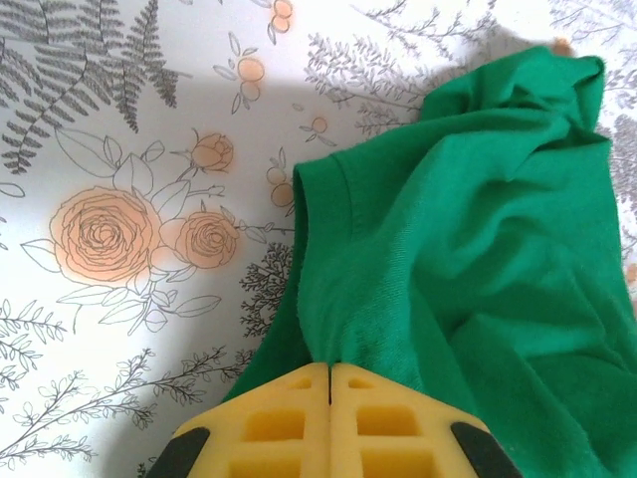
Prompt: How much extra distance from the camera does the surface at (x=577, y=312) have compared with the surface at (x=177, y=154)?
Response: 3.9 cm

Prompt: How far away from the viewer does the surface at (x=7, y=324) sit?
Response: 14.4 cm

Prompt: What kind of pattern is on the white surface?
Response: Line-drawn flowers, leaves and ferns

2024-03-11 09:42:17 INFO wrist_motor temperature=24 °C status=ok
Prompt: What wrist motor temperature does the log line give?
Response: The log gives a wrist motor temperature of 24 °C.

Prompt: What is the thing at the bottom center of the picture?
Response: It is a yellow two-fingered gripper.

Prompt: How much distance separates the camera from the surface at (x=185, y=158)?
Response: 17.2 cm

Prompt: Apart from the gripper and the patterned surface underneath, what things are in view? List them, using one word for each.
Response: Cloth

